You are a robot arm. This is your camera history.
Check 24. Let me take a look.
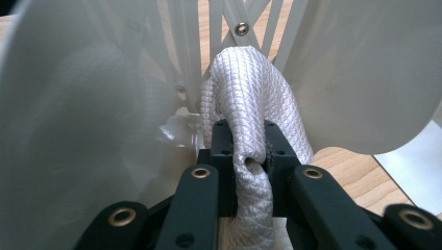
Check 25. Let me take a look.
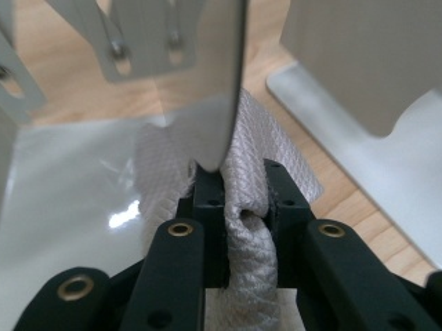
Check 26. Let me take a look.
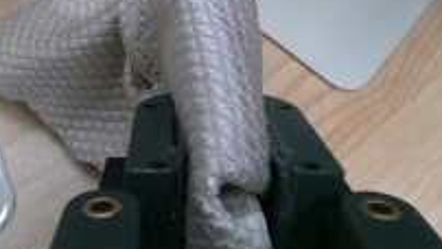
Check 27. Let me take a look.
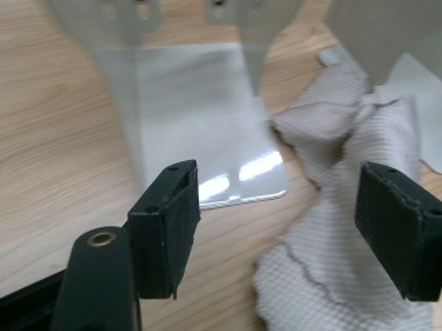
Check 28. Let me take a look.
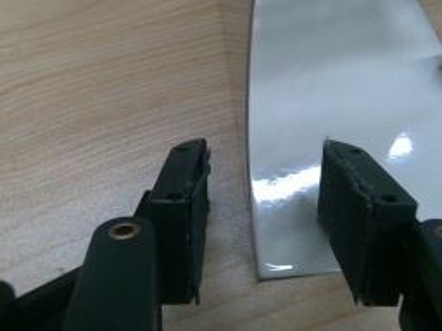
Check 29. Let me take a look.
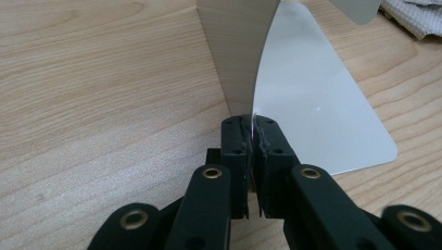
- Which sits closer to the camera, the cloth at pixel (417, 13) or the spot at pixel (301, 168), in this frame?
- Looks like the spot at pixel (301, 168).
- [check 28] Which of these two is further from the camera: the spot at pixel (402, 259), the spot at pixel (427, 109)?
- That's the spot at pixel (427, 109).
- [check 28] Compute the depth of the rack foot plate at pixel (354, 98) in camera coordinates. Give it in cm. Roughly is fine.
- I'd estimate 13 centimeters.
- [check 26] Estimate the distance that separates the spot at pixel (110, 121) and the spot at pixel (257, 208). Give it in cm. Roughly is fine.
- It comes to 6 centimeters.
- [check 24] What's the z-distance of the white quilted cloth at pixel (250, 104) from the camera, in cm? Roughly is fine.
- Roughly 9 centimeters.
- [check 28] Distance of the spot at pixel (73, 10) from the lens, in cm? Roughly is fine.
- 15 centimeters or so.
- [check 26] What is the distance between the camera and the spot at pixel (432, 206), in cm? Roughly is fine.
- Depth: 15 centimeters.
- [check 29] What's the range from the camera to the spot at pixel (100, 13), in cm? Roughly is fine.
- The camera is 15 centimeters from the spot at pixel (100, 13).
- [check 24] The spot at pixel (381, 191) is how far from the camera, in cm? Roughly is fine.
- Depth: 19 centimeters.
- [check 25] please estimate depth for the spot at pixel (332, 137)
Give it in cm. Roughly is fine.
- That's 17 centimeters.
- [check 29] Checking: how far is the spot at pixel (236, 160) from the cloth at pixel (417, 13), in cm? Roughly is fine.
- Best guess: 23 centimeters.
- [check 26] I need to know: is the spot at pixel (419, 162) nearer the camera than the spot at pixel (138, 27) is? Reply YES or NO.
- NO
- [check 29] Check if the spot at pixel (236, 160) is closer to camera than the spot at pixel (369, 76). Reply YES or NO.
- YES
